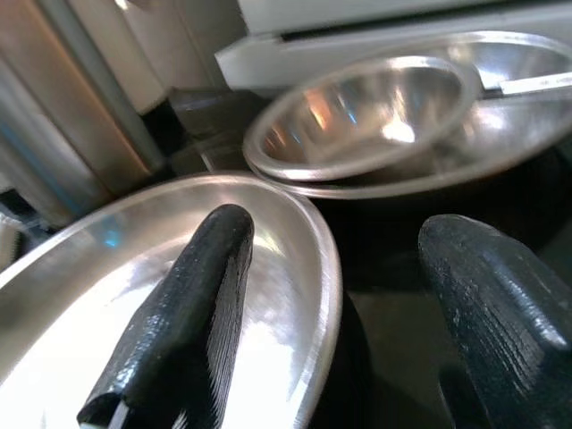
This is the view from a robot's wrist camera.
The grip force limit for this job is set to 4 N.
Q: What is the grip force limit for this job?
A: 4 N
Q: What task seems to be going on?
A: Handling metal bowls, perhaps moving or stacking them.
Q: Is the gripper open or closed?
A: It is open.
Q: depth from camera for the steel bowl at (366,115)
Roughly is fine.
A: The camera is separated from the steel bowl at (366,115) by 0.22 meters.
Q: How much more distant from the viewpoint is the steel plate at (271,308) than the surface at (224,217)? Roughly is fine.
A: Behind the surface at (224,217), at a greater camera distance, sits the steel plate at (271,308), by 0.07 meters.
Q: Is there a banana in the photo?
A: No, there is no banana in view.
